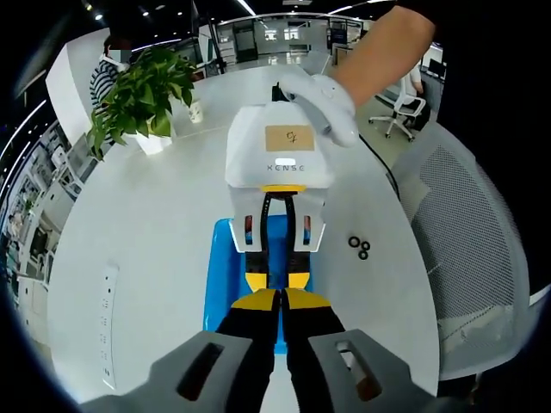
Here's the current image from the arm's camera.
Give me the range from the camera to the point at (213, 85). Use a full sentence.
Answer: In camera coordinates, the point at (213, 85) has a depth of 956 millimetres.
Distance from camera: which is greater, the point at (247, 133) or the point at (250, 282)? Use a full sentence.
Answer: Of the point at (247, 133) and the point at (250, 282), the one with the larger depth is the point at (250, 282).
In terms of depth, which comes first from the camera: the point at (203, 175) or the point at (203, 108)? Use a full sentence.
Answer: Between the point at (203, 175) and the point at (203, 108), the one closer to the camera is the point at (203, 175).
What's nearer the camera in this picture, the point at (371, 135) or the point at (420, 148)? Use a full sentence.
Answer: Comparing the point at (371, 135) and the point at (420, 148), the smaller distance from the camera belongs to the point at (420, 148).
The point at (247, 133) to the point at (371, 135), how far? Use a full sentence.
Answer: The Euclidean distance from the point at (247, 133) to the point at (371, 135) measures 2002 millimetres.
How far off is the point at (203, 175) from the point at (250, 282)? Reply in plain English.
Answer: Straight-line distance, the point at (250, 282) to the point at (203, 175): 294 millimetres.
